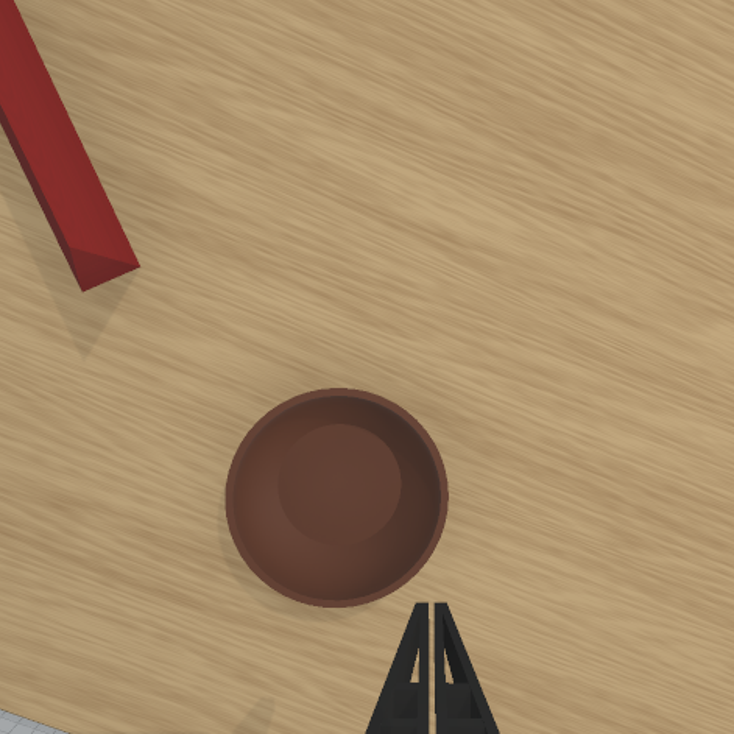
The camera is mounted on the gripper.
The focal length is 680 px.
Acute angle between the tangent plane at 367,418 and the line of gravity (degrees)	44
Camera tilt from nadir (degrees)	3
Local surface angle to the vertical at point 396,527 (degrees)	47
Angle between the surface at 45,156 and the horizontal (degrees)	90
